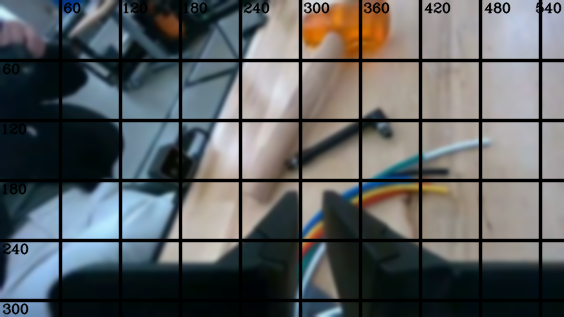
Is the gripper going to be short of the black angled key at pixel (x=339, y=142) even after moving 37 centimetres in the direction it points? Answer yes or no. No
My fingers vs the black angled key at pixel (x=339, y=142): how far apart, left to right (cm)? 4.6 to the right
